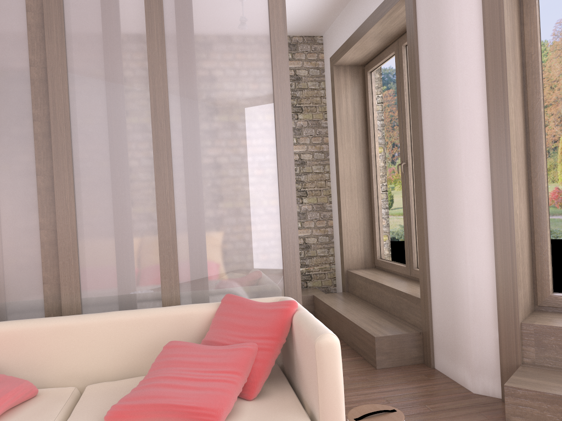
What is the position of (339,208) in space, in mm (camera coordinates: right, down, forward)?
(660, -21, 5448)

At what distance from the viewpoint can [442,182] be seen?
10.8 ft

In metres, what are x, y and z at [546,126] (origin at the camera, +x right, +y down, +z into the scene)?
(1.67, -0.53, 3.06)

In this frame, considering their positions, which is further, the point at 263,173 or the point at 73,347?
the point at 263,173

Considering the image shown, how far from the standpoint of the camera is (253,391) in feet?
6.71

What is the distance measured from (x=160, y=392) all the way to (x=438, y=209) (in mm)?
2255

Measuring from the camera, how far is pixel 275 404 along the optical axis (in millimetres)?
2004

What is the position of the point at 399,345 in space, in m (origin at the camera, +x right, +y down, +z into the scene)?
(0.88, 1.00, 3.62)

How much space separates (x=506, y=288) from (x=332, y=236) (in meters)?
3.06

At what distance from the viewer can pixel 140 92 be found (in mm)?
2749

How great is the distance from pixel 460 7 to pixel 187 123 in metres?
1.82

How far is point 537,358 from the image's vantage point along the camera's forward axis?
2822mm

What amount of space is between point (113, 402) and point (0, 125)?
5.31 feet

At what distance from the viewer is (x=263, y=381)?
208cm

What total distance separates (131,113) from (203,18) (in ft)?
2.23

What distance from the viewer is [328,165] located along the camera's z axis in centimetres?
584

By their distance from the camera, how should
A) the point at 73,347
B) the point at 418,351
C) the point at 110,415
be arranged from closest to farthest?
the point at 110,415
the point at 73,347
the point at 418,351

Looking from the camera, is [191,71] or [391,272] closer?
[191,71]

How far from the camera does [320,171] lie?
5818 millimetres

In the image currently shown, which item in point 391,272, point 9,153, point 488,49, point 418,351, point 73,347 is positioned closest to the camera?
point 73,347

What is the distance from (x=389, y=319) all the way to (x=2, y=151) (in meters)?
3.08

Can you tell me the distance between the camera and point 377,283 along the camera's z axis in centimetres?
456

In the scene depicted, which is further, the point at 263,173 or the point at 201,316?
the point at 263,173
